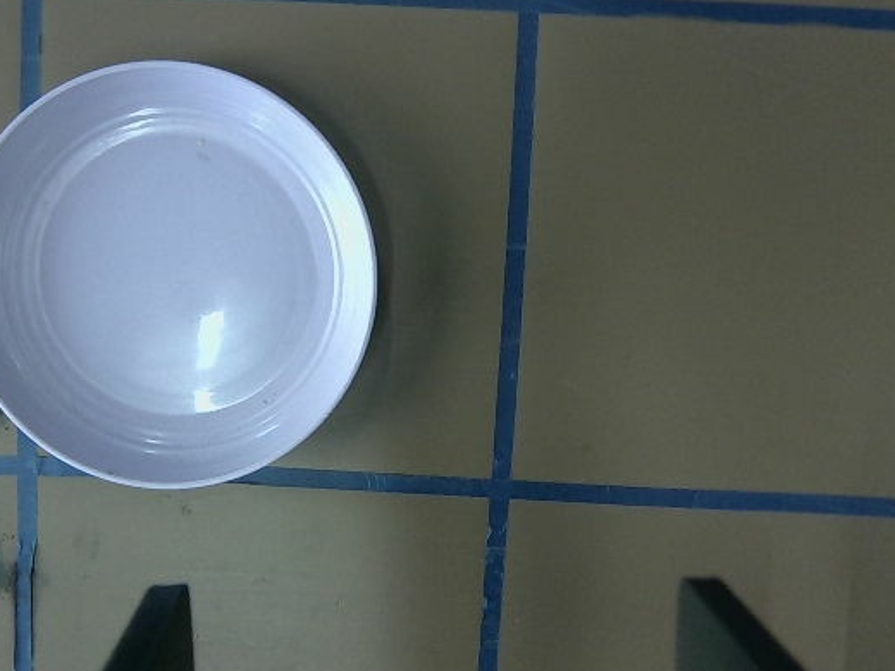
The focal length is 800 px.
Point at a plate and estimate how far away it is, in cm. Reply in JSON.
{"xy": [164, 264], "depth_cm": 39.7}
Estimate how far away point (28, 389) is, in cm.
38.9
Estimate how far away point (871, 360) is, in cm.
39.7
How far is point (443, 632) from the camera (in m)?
0.412
